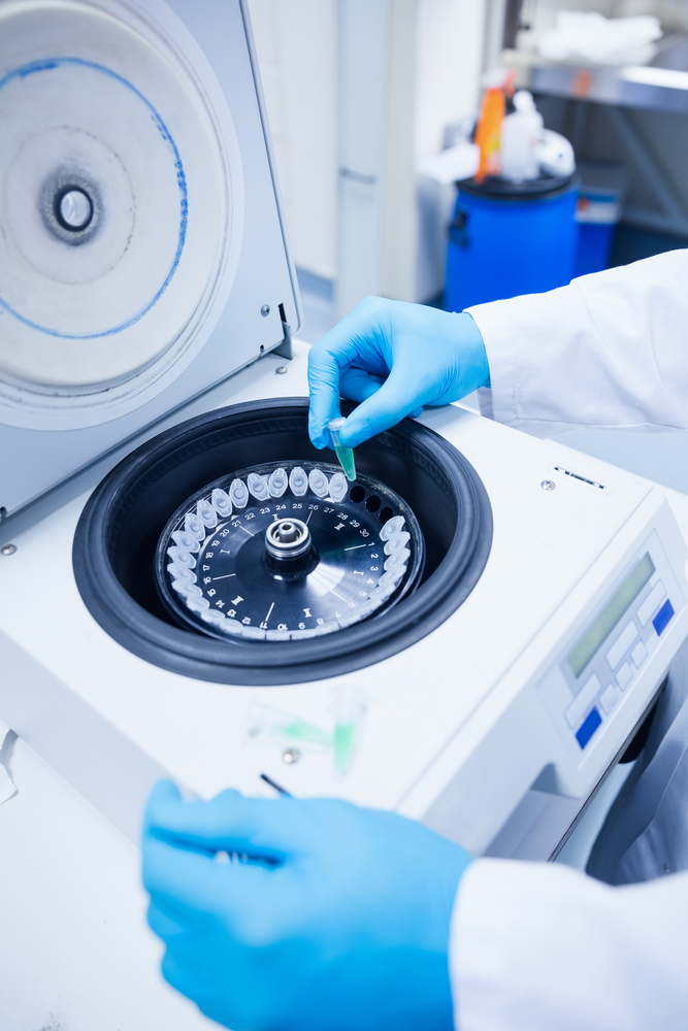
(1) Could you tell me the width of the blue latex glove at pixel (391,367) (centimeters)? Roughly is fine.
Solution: 9 cm
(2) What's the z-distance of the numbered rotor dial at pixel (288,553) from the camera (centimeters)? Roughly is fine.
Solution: 64 cm
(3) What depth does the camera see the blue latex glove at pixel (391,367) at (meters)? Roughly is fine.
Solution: 0.73 m
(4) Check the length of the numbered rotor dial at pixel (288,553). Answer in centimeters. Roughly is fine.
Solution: 19 cm
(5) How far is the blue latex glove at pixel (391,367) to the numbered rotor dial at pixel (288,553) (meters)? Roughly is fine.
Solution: 0.18 m
